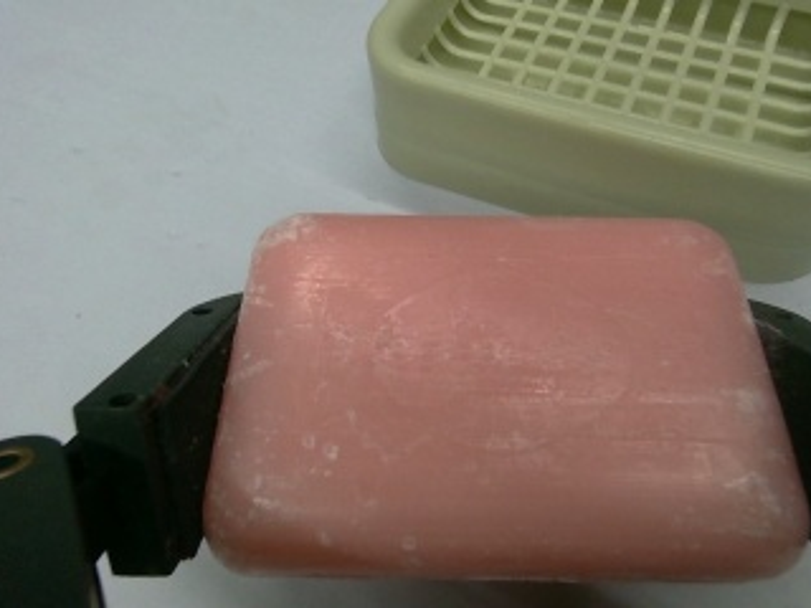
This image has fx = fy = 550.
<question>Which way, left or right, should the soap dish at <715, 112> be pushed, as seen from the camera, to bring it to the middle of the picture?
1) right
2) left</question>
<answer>2</answer>
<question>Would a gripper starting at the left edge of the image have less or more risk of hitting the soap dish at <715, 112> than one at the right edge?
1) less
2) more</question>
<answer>1</answer>
